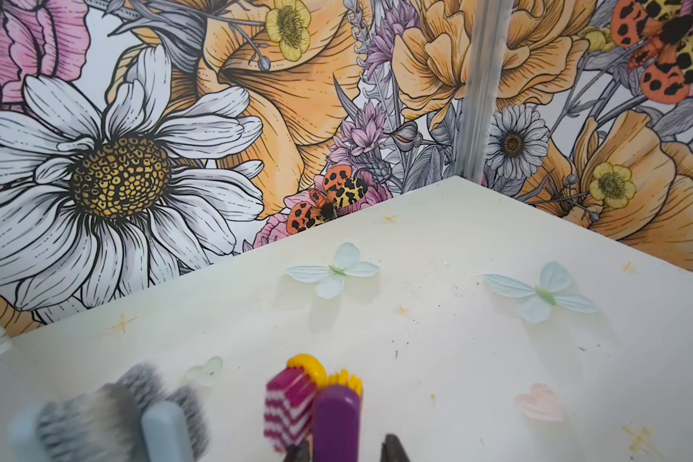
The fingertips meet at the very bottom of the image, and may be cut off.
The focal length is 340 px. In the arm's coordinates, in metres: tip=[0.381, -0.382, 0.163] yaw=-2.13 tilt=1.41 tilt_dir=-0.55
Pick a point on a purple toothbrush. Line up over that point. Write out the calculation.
Purple toothbrush: pixel (334, 446)
Where the gripper would land: (348, 458)
Offset right in the image: about -0.003 m
Offset up in the image: about -0.002 m
Image right, in the arm's axes = (cos(yaw), sin(yaw)) = (cos(-2.13), sin(-2.13)) = (-0.531, -0.848)
Image up, in the arm's axes = (-sin(yaw), cos(yaw)) = (0.848, -0.531)
Move = offset right * image right + offset up * image up = -0.003 * (-0.531, -0.848) + (-0.002) * (0.848, -0.531) = (0.000, 0.004) m
New position = tip + move = (0.381, -0.382) + (0.000, 0.004) = (0.381, -0.378) m
Length of the move = sqrt(0.000^2 + 0.004^2) = 0.004 m
Lined up to begin with (within 0.02 m)? 0.004 < 0.02, so yes
